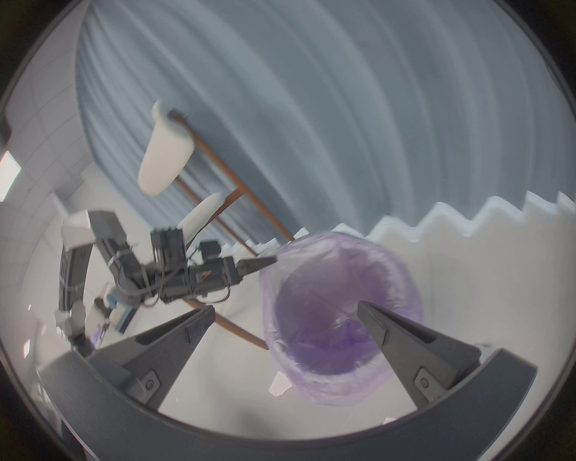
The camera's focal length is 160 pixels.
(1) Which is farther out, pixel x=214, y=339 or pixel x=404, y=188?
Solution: Pixel x=214, y=339.
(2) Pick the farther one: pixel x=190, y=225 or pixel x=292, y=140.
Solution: Pixel x=292, y=140.
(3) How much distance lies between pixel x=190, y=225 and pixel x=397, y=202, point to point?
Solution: About 598 mm.
